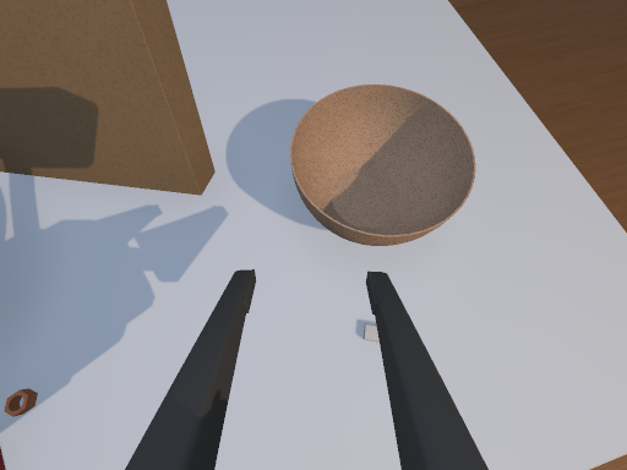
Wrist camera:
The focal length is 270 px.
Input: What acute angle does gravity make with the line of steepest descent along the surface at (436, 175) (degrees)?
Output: 28
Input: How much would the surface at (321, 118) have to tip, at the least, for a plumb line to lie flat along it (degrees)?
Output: 8
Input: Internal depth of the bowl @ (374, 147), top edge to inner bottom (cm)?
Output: 5.8
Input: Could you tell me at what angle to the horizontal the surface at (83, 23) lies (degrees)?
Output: 71
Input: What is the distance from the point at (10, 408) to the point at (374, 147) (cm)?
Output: 31.1
